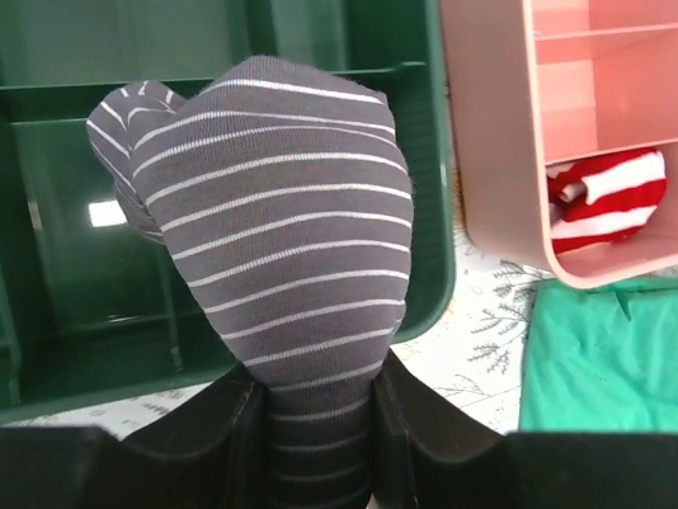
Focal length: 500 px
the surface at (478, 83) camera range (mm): 276
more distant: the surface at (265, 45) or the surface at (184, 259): surface at (265, 45)
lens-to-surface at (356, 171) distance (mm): 103
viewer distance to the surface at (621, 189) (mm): 273
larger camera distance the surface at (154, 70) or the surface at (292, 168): surface at (154, 70)
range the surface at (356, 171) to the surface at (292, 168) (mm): 14
